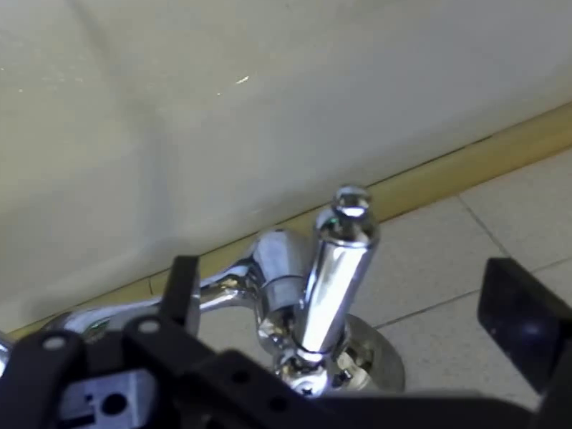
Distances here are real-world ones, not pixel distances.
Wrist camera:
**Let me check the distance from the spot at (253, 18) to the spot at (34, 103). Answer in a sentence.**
The distance separating the spot at (253, 18) and the spot at (34, 103) is roughly 0.237 m.

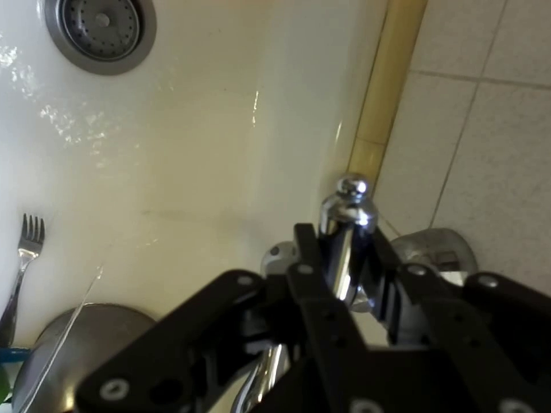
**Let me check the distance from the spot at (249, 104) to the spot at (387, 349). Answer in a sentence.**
The distance separating the spot at (249, 104) and the spot at (387, 349) is roughly 0.461 m.

